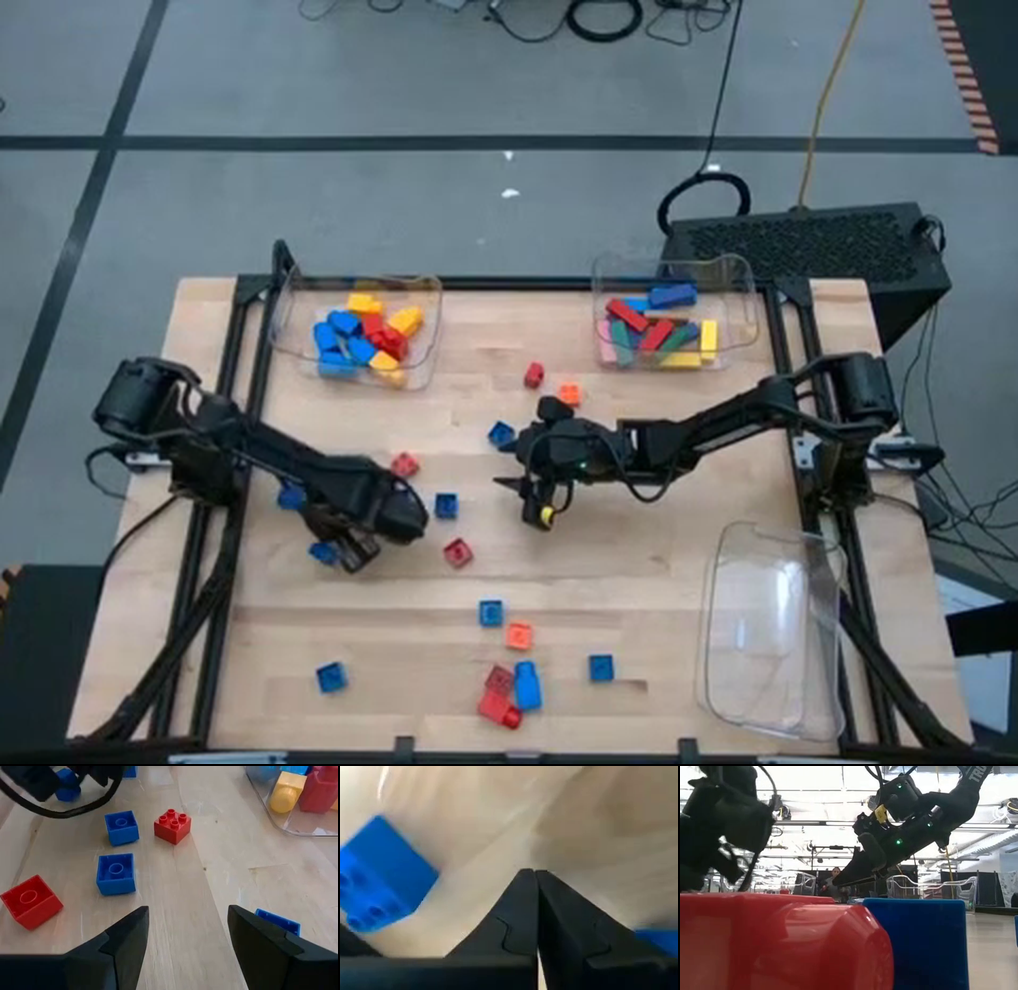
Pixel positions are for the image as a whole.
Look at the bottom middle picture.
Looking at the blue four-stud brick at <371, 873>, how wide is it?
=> 34 mm
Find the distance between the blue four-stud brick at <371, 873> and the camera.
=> 114 mm
